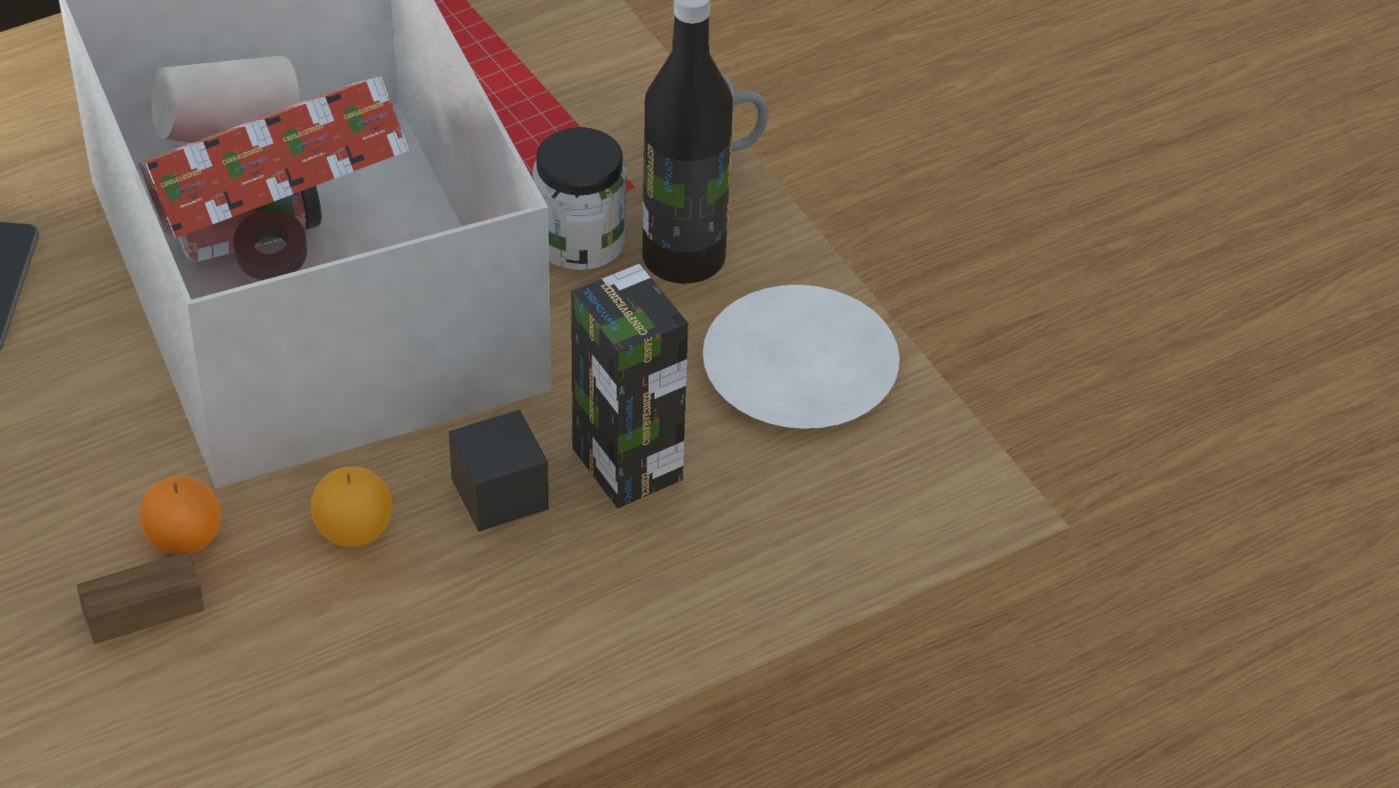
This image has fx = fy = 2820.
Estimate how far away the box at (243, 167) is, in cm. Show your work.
True size: about 20.9 cm
Endpoints: (153, 201), (394, 111)
Size in pixels = sqrt((394 - 153)^2 + (201 - 111)^2) = 257 px
Distance from the camera = focal length * true size / size in pixels = 2820 * 20.9 / 257 = 229.3 cm
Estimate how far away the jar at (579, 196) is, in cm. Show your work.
True size: about 12.7 cm
Endpoints: (579, 127), (579, 269)
Size in pixels = 269 - 127 = 142 px
Distance from the camera = focal length * true size / size in pixels = 2820 * 12.7 / 142 = 252.2 cm
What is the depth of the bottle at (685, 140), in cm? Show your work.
True size: about 7.5 cm
Endpoints: (643, 140), (730, 142)
Size in pixels = sqrt((730 - 643)^2 + (142 - 140)^2) = 87 px
Distance from the camera = focal length * true size / size in pixels = 2820 * 7.5 / 87 = 243.1 cm
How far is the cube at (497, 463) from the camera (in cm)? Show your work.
True size: about 8.6 cm
Endpoints: (483, 420), (515, 519)
Size in pixels = sqrt((515 - 483)^2 + (519 - 420)^2) = 104 px
Distance from the camera = focal length * true size / size in pixels = 2820 * 8.6 / 104 = 233.2 cm
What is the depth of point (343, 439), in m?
2.374
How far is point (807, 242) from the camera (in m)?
2.570
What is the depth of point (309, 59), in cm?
259.5
